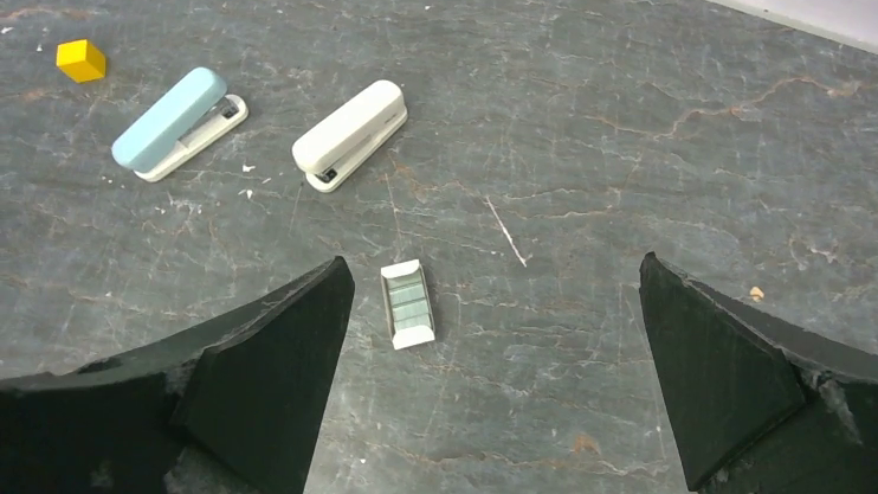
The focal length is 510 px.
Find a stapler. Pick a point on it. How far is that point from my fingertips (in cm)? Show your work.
Where the fingertips would meet: at (493, 269), depth: about 15.0 cm
Stapler: at (152, 149), depth: about 41.0 cm
Forward = object depth - fingertip depth = 41.0 - 15.0 = 26.0 cm
Right of the fingertips: about -27.9 cm
Down from the fingertips: about -6.6 cm
Total distance = sqrt(forward^2 + right^2 + down^2) = sqrt(26.0^2 + (-27.9)^2 + (-6.6)^2) = 38.7 cm
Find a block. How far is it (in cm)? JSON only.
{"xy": [82, 62], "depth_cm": 45.9}
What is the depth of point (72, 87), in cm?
47.8
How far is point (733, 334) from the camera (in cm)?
9.0
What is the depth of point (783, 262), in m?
0.404
